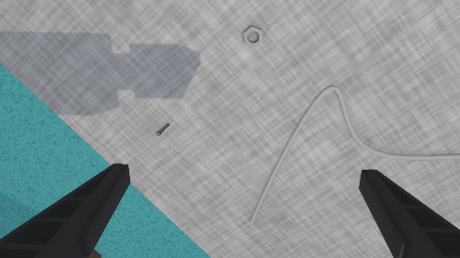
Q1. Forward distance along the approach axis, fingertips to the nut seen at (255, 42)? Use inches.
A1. About 10.8 inches, forward only.

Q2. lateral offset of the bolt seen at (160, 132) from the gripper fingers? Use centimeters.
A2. For the bolt seen at (160, 132): 10.3 centimeters to the left.

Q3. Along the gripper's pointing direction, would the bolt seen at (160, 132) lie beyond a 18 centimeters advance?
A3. Yes

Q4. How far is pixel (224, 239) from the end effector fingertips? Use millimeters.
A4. Approximately 400 millimeters.

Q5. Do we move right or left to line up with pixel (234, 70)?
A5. From what I can see, left.

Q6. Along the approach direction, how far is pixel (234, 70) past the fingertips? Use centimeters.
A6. Roughly 28.4 centimeters.

